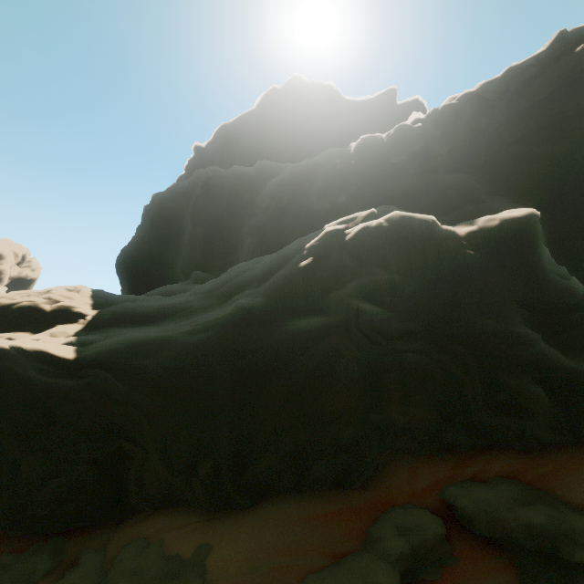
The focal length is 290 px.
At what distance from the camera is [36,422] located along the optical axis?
9.98 m

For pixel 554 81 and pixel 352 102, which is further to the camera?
pixel 352 102

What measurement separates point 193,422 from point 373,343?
5.97 metres

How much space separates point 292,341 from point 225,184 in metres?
24.0

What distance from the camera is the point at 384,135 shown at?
19.9 m

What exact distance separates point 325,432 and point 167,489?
5971mm

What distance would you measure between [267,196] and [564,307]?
2210 cm

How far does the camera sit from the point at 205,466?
8.45m

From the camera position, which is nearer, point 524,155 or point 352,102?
point 524,155

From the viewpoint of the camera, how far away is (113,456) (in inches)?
439

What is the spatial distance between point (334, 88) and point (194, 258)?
39540mm

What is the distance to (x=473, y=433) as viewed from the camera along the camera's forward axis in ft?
31.4

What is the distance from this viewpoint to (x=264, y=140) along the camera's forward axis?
4438cm

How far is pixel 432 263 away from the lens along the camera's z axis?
374 inches

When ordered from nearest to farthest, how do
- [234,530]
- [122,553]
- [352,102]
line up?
[234,530] → [122,553] → [352,102]

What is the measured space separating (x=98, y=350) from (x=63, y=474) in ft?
16.9

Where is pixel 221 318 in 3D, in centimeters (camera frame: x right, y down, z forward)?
(-238, 91, 984)

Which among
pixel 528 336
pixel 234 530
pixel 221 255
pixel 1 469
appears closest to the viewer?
pixel 528 336

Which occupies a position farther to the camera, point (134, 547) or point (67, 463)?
point (67, 463)

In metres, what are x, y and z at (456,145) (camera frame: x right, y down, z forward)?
(11.19, -9.95, 19.84)

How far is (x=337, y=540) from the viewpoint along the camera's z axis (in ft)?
25.3

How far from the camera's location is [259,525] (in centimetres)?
836

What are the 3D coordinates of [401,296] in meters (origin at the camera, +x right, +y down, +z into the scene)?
(3.51, 0.13, 9.39)
